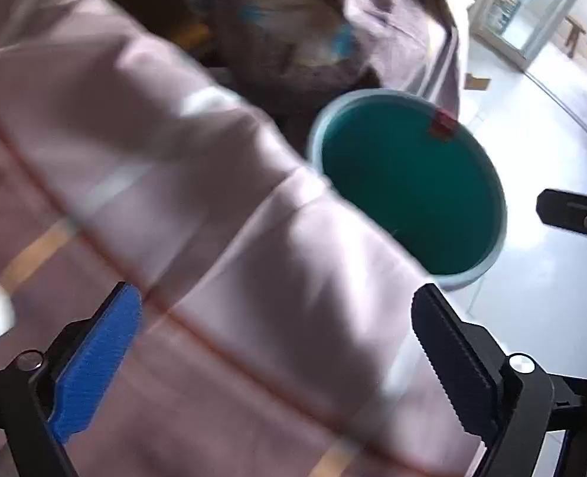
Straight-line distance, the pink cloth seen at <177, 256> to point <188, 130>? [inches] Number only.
3.1

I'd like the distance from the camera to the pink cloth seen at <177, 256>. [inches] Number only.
7.6

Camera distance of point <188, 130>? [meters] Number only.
0.213

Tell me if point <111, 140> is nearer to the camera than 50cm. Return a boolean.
True

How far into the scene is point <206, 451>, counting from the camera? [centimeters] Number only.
15.8

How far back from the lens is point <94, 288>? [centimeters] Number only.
17.6

